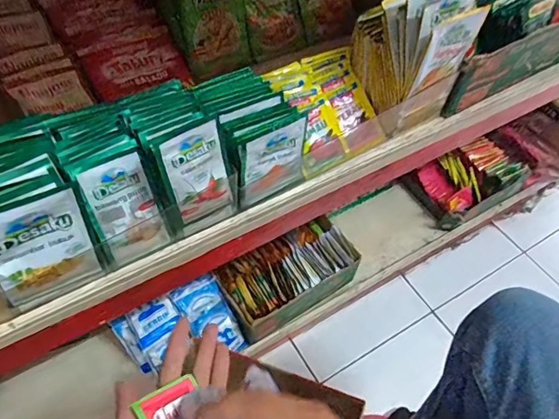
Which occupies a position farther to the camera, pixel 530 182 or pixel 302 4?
pixel 530 182

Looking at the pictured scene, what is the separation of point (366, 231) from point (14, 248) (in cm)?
74.3

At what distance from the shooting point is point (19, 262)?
0.346 metres

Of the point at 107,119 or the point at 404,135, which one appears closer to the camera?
the point at 107,119

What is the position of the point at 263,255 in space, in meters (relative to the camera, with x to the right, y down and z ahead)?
(-0.030, 0.085, 0.812)

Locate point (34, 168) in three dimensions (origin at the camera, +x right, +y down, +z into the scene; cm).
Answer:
(-20.1, -3.4, 36.0)

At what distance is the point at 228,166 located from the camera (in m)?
0.419

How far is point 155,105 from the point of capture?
0.419 metres

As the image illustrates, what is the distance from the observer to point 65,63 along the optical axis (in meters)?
0.521

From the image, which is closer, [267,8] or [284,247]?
[267,8]

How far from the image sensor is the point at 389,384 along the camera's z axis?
1.017 metres

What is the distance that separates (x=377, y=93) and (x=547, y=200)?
0.820 meters

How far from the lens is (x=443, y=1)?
1.482ft

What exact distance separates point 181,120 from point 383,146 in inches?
9.81

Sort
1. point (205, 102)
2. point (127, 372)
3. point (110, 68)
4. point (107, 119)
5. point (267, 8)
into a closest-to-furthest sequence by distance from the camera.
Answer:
1. point (107, 119)
2. point (205, 102)
3. point (110, 68)
4. point (267, 8)
5. point (127, 372)

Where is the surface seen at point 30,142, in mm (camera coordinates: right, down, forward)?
(-212, -57, 372)

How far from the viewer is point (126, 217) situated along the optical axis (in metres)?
0.407

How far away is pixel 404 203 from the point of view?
3.403 feet

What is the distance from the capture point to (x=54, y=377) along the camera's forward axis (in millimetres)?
727

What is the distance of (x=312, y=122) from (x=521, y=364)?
12.49 inches

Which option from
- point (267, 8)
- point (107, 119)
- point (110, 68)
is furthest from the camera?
point (267, 8)

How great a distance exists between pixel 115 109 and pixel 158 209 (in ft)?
0.331

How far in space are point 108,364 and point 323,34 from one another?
0.637 meters
